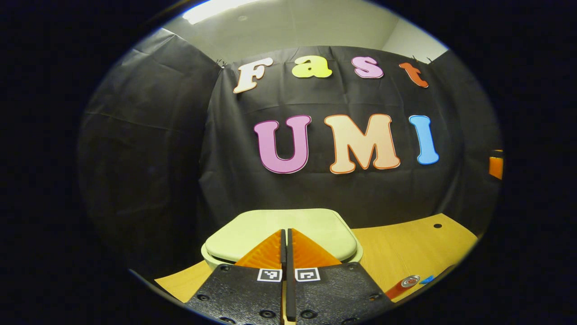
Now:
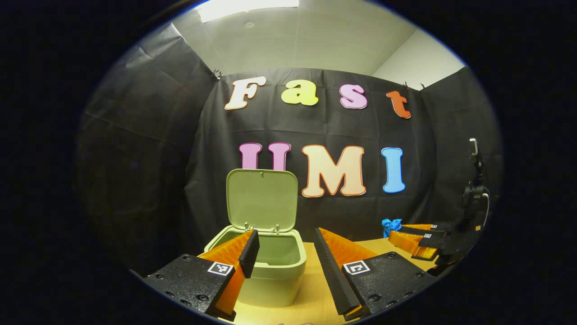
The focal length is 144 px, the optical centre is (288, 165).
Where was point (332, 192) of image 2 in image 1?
[365, 166]
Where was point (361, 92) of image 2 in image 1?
[374, 63]
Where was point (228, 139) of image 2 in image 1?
[241, 122]
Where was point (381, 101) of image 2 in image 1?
[396, 71]
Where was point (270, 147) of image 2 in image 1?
[288, 122]
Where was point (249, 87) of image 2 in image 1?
[256, 69]
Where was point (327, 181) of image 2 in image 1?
[357, 153]
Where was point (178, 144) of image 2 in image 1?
[187, 133]
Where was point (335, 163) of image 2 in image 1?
[363, 133]
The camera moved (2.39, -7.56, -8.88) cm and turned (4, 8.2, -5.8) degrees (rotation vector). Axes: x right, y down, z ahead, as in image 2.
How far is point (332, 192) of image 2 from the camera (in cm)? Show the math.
Match in image 1: (365, 166)
Lens distortion: too large to triangulate
Depth ≈ 70.4 cm
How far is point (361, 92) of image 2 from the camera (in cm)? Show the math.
Match in image 1: (374, 63)
Lens distortion: too large to triangulate
Depth ≈ 74.4 cm
